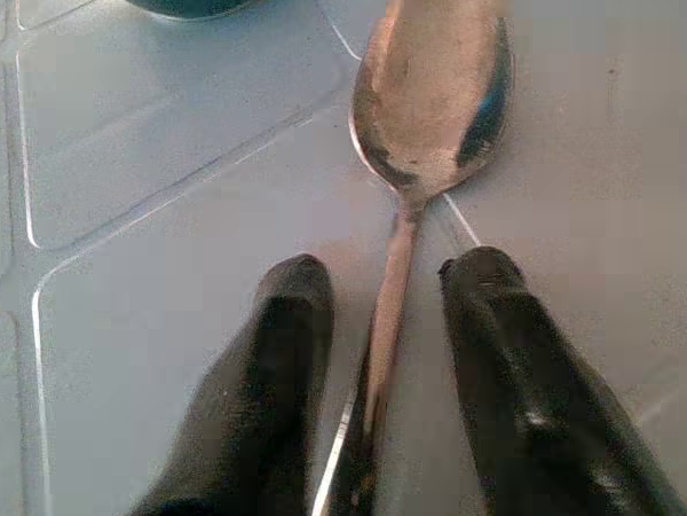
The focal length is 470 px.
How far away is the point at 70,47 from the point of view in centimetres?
16.3

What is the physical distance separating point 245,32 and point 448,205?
91mm

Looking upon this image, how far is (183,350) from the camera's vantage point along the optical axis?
0.347 feet

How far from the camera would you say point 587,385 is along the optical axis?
0.061m

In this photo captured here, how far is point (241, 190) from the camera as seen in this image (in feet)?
0.401

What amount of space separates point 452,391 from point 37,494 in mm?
89

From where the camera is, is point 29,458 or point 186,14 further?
point 186,14

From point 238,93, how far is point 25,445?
104 mm

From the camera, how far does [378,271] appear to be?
10.4 cm

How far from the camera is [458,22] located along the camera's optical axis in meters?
0.109

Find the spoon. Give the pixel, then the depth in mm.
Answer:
(436,85), 109 mm

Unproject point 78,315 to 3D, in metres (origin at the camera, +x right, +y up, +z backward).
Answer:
(-0.065, -0.014, -0.115)

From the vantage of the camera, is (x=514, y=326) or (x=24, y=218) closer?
(x=514, y=326)

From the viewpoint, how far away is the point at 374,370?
3.63 inches

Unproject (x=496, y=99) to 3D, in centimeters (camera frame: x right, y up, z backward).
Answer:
(3.6, 3.7, -10.7)

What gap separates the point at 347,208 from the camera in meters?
0.113

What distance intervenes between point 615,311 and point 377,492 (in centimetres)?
5.9
